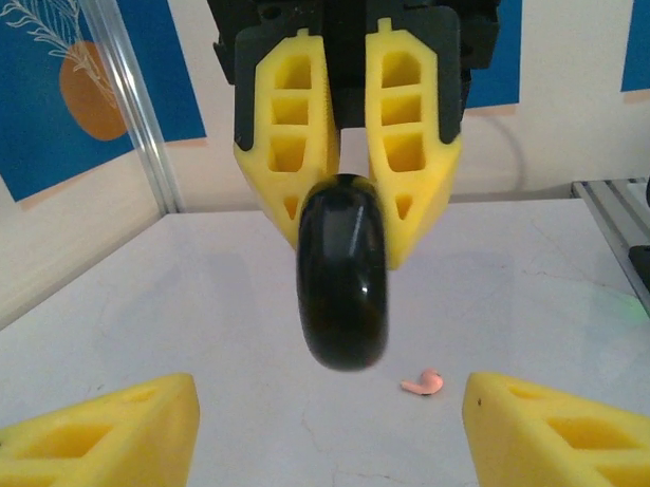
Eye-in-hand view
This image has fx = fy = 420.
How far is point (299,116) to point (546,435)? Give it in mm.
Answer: Close to 97 mm.
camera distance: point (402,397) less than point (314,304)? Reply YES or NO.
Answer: NO.
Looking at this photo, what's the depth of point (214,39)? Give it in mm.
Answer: Approximately 674 mm.
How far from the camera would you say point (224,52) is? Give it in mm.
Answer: Its depth is about 148 mm.
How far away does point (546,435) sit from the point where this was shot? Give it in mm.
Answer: I'd estimate 64 mm.
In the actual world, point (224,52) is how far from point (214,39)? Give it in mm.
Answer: 607 mm
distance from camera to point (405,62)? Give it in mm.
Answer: The camera is 116 mm from point (405,62).
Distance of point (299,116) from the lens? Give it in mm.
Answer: Depth: 120 mm.
